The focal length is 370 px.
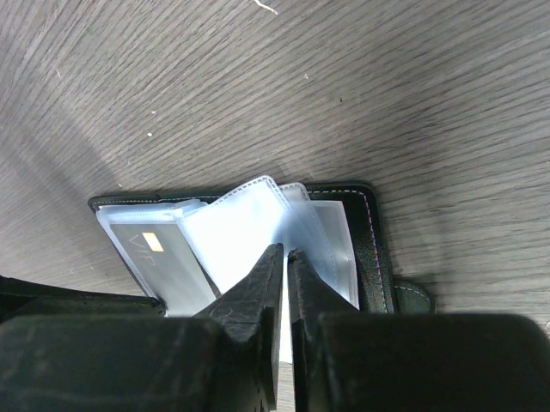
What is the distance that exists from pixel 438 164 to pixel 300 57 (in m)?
0.050

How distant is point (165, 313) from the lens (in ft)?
0.699

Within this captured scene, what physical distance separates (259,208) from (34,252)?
24.7 centimetres

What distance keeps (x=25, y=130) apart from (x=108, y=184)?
2.31 inches

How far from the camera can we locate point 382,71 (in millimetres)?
98

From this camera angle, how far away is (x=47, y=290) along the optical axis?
192 millimetres

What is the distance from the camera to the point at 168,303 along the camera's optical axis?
206 mm

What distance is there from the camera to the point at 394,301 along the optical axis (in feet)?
0.444

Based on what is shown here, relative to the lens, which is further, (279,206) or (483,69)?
(279,206)

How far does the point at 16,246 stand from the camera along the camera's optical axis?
0.313 m

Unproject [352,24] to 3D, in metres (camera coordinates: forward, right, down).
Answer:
(0.096, 0.020, -0.047)

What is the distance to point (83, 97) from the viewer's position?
166 mm

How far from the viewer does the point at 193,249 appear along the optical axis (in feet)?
0.544

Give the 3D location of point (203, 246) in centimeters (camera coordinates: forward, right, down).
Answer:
(16.2, -3.1, 1.8)

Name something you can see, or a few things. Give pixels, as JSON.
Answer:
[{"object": "clear sleeve", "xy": [234, 219]}]

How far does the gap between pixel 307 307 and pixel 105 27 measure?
12.4cm

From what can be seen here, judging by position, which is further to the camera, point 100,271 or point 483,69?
point 100,271

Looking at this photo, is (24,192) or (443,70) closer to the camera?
(443,70)
